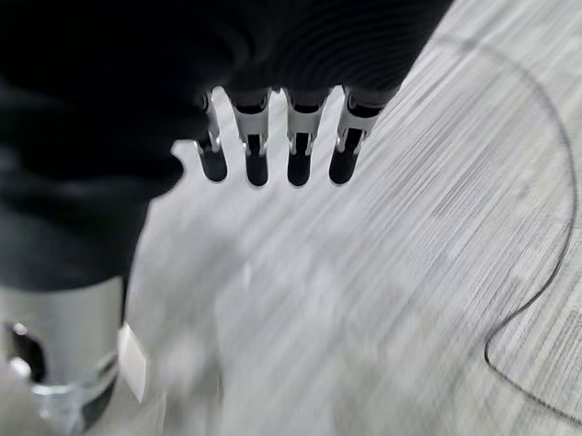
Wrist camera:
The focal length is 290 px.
Q: Give the depth of the spot at (128, 186) relative to the camera. Tell me briefly.
A: Close to 0.061 meters.
Q: From the camera, how far is the spot at (139, 226)? Tell me briefly.
A: 0.075 meters or so.
Q: The spot at (138, 211) and the spot at (128, 186): distance? Answer in a sentence.
A: That's roughly 0.010 meters.
Q: Quick one: the spot at (91, 330) or the spot at (138, 211), which is farther out from the camera? Answer in a sentence.
A: The spot at (91, 330) is the farther one.
Q: For the spot at (85, 271) and the spot at (30, 186), which is farther from the camera? Answer in a sentence.
A: The spot at (85, 271) lies farther out.
Q: How far away from the viewer does the spot at (297, 17) sit? Answer in a sentence.
A: It's roughly 0.060 meters from the lens.
Q: how far is the spot at (85, 271) from the spot at (91, 330) in real life
Tell me briefly.
A: Just about 0.039 meters.
